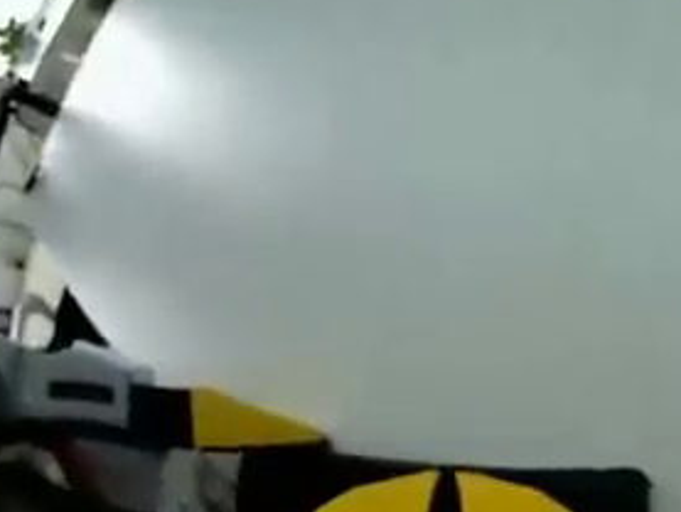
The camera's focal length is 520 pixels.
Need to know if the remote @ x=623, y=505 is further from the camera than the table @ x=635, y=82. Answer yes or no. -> No.
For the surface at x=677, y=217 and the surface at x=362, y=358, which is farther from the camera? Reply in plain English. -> The surface at x=362, y=358 is deeper.
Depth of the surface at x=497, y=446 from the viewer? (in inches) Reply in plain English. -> The depth is 5.5 inches.
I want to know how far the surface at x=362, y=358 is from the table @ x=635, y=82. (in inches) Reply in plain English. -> My estimate is 5.2 inches.
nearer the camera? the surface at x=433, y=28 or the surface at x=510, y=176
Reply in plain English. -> The surface at x=510, y=176 is in front.
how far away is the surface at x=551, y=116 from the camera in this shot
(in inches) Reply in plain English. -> 6.1 inches.
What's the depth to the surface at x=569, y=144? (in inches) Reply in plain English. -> 5.9 inches or so.
